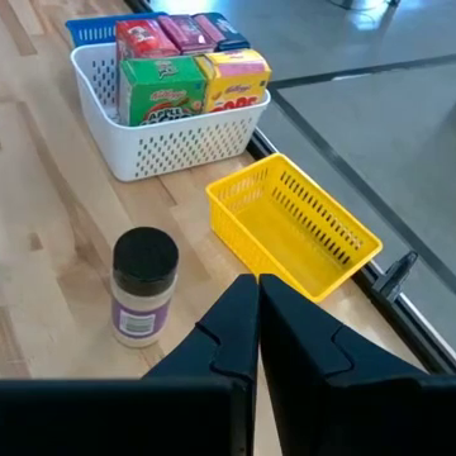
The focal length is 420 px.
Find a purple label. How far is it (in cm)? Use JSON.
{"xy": [137, 324], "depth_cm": 31.9}
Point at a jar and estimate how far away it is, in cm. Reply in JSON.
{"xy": [146, 251], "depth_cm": 28.1}
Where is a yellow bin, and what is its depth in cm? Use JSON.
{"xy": [298, 240], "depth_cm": 45.5}
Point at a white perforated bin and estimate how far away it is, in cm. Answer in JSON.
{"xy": [155, 150], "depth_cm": 42.5}
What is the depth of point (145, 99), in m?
0.382
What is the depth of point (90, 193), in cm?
44.0
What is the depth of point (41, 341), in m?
0.336
